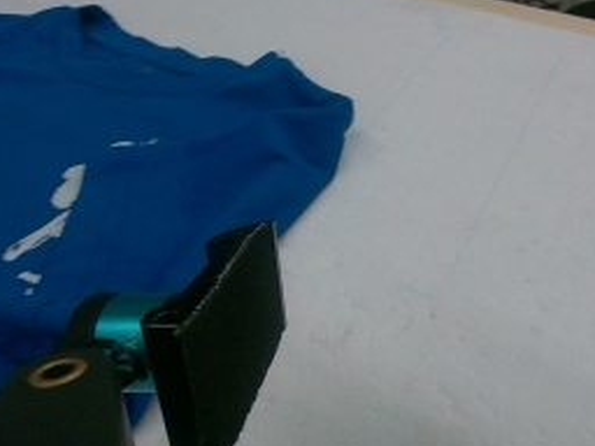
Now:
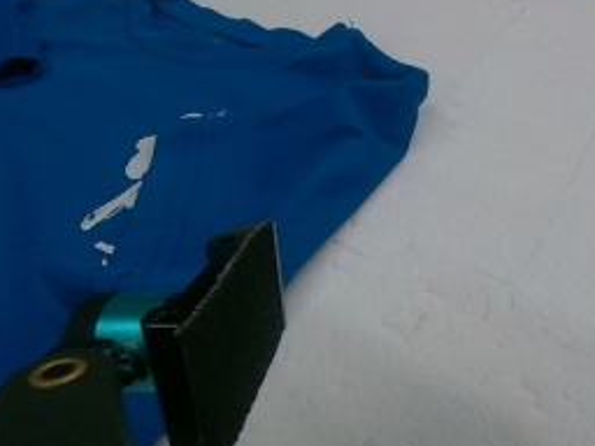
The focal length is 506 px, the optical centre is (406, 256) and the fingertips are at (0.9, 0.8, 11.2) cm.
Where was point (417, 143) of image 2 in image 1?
[345, 167]
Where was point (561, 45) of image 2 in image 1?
[483, 71]
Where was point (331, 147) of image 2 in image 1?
[259, 172]
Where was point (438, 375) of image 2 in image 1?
[361, 385]
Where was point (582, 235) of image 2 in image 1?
[498, 249]
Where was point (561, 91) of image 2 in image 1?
[482, 115]
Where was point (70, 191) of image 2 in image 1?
out of view
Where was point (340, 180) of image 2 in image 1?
[269, 203]
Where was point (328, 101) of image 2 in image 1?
[258, 127]
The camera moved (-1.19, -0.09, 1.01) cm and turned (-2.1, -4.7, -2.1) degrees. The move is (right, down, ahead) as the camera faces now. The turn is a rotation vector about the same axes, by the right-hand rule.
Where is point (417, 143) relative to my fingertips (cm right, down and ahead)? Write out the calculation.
In image 1: (345, 167)
Lens distortion: small
Corrected for the turn = (345, 167) rotated by (2.1, 4.7, 2.1) degrees = (390, 147)
Disparity in x = 390 - 417 = -27 px
Pixels from centre = 390 - 406 = -16 px
Depth = (focal length · move right - pixels from centre · move ahead) / disparity = (506 · (-1.19) - (-16) · 1.01) / (-27) = (-602.14 - (-16.16)) / (-27) = -585.98 / (-27) = 21.7 cm
Right of the camera = (x - centre x) · depth / focal length = (417 - 406) · 21.7 / 506 = 0.5 cm
Down from the camera = (y - centre y) · depth / focal length = (143 - 256) · 21.7 / 506 = -4.8 cm
From the fingertips = (right, down, depth) - fingertips = (0.5, -4.8, 21.7) - (0.9, 0.8, 11.2) = (-0.4, -5.6, 10.5) cm
Between the fingers? no
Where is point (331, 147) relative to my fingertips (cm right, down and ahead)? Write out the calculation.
In image 1: (259, 172)
Lens distortion: small
Corrected for the turn = (259, 172) rotated by (2.1, 4.7, 2.1) degrees = (306, 150)
Disparity in x = 306 - 331 = -25 px
Pixels from centre = 306 - 406 = -100 px
Depth = (focal length · move right - pixels from centre · move ahead) / disparity = (506 · (-1.19) - (-100) · 1.01) / (-25) = (-602.14 - (-101)) / (-25) = -501.14 / (-25) = 20.0 cm
Right of the camera = (x - centre x) · depth / focal length = (331 - 406) · 20.0 / 506 = -3.0 cm
Down from the camera = (y - centre y) · depth / focal length = (147 - 256) · 20.0 / 506 = -4.3 cm
From the fingertips = (right, down, depth) - fingertips = (-3.0, -4.3, 20.0) - (0.9, 0.8, 11.2) = (-3.9, -5.1, 8.8) cm
Between the fingers? no
